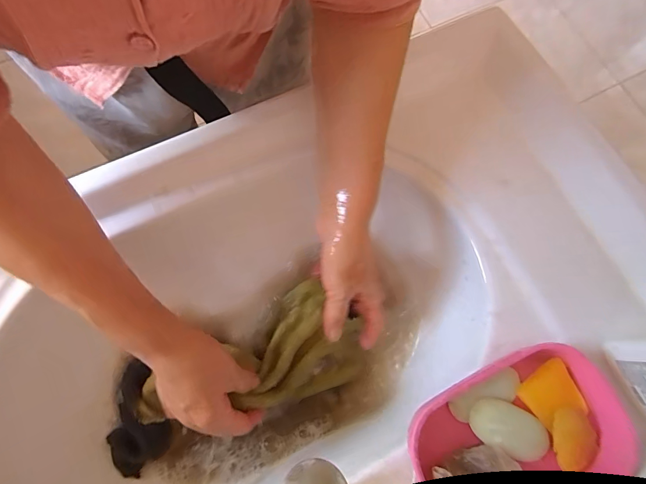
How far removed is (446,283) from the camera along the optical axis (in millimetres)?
418

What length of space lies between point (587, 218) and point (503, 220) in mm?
83

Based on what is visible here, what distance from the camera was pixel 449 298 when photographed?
41.8 cm

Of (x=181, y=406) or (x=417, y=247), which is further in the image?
(x=417, y=247)

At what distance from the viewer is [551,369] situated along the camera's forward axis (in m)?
0.336

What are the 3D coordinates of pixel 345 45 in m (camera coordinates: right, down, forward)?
(0.017, -0.150, 0.284)

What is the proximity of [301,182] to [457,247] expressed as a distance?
0.190 m

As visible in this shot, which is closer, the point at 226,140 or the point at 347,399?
the point at 226,140

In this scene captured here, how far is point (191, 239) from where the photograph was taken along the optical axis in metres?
0.420

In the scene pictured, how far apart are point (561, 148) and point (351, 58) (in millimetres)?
247

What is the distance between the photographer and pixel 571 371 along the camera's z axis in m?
0.333

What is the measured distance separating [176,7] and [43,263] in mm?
194

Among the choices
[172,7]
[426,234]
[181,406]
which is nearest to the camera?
[172,7]

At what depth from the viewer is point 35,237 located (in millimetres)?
257

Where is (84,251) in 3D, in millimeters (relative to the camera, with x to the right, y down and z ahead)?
(-181, 7, 283)

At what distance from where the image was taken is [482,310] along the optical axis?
0.375 m

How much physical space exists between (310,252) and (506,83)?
0.293 m

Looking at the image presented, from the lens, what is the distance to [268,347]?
1.498 ft

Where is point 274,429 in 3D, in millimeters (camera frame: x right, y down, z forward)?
(-56, 217, 430)

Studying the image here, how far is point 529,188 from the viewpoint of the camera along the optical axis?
1.279ft

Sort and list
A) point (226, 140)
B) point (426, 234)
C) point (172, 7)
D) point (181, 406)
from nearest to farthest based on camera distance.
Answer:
point (172, 7) < point (181, 406) < point (226, 140) < point (426, 234)

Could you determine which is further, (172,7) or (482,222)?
(482,222)

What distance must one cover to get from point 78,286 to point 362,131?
9.78 inches
